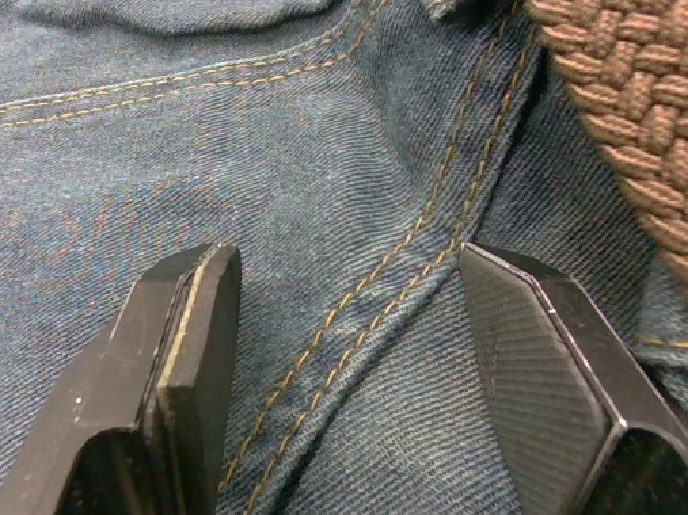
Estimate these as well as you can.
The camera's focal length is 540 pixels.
For this image, determine the depth of pixel (x=375, y=468). Report lengths in mm.

approximately 84 mm

Where along the depth axis is pixel (x=508, y=464), counting from the camera, in mm?

approximately 80 mm

Can you tell how far pixel (x=292, y=209) is from the camera, in mm?

approximately 112 mm

How far is pixel (x=566, y=347) from where the picture was taken, in mm?

approximately 65 mm

What is the distance between pixel (x=384, y=401) and pixel (x=508, y=464), measured point to point, in mm?

approximately 21 mm

What's the depth of pixel (x=577, y=373) in this frame, in mm?

approximately 63 mm

